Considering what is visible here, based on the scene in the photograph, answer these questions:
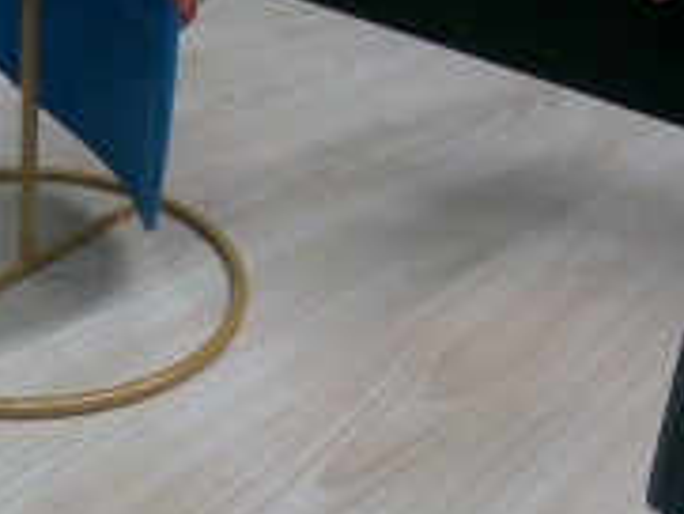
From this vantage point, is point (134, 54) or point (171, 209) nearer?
point (134, 54)

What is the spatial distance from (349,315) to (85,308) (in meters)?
0.096

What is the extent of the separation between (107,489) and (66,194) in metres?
0.172

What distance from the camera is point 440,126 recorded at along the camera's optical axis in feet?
1.647

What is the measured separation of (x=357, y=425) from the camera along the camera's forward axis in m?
0.254

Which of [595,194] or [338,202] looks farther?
[595,194]

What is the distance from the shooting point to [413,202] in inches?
15.84

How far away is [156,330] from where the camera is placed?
27.3 cm

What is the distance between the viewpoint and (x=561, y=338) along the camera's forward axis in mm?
322

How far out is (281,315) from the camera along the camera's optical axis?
11.70 inches

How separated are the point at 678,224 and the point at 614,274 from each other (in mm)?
81

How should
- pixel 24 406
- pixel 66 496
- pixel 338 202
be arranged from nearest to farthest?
1. pixel 66 496
2. pixel 24 406
3. pixel 338 202

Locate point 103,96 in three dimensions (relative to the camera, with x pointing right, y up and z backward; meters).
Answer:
(-0.077, 0.052, -0.262)

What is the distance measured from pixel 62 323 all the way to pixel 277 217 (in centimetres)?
12.4

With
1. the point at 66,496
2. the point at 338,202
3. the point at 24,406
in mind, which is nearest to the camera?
the point at 66,496

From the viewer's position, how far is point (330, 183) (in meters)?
0.405

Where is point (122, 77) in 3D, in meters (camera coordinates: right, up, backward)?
(-0.068, 0.056, -0.251)

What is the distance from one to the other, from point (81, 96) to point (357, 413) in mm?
138

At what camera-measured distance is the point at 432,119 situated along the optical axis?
50.8 centimetres

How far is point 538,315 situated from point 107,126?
178 millimetres

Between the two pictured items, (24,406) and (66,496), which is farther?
(24,406)

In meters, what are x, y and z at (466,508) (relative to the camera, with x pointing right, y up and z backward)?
(0.034, -0.070, -0.233)

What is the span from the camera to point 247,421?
244 mm
